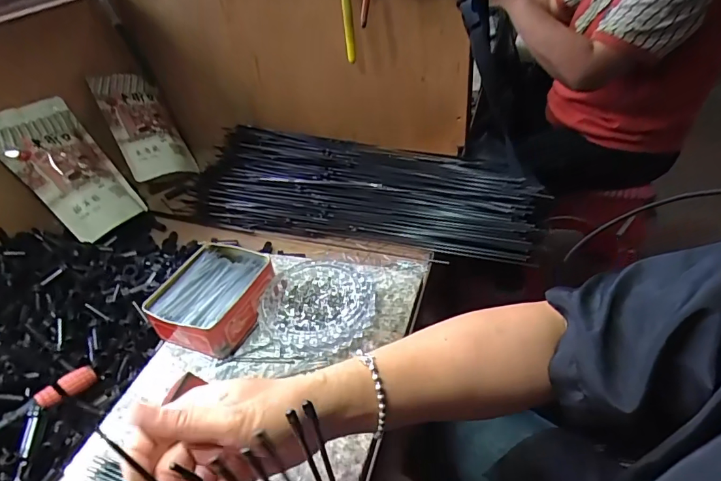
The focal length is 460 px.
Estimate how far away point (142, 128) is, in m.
0.78
